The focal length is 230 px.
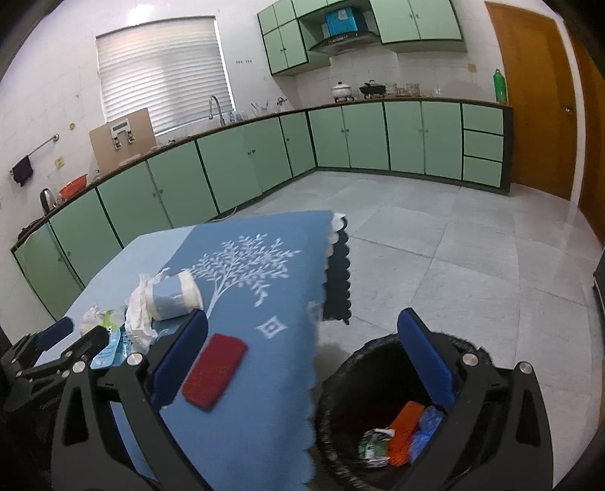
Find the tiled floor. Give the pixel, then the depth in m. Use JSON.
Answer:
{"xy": [453, 264], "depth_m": 0.932}

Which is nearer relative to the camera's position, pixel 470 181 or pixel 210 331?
pixel 210 331

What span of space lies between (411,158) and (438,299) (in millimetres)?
1519

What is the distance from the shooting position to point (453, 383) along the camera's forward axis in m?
0.05

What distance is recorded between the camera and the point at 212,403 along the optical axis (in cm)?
16.1

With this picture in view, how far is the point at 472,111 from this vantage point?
121.5 cm

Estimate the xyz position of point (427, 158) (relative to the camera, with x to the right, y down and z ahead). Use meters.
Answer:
(1.092, -0.788, 1.727)

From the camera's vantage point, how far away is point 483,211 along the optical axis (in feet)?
4.07

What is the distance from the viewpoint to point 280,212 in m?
1.82

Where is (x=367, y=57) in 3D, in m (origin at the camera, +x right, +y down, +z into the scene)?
(0.719, -2.131, 1.874)

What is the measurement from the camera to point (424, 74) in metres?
1.63

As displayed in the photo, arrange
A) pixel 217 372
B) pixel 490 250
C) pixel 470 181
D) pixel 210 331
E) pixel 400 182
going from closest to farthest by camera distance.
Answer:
pixel 217 372 < pixel 210 331 < pixel 490 250 < pixel 470 181 < pixel 400 182

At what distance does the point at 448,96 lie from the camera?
160.6cm

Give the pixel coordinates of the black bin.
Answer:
(378, 408)

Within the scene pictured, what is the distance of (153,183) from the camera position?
139.4 cm

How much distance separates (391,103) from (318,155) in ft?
3.58

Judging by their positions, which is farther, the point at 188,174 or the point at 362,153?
the point at 362,153

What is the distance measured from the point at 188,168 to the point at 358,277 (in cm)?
147.4

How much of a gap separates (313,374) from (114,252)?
5.665 ft
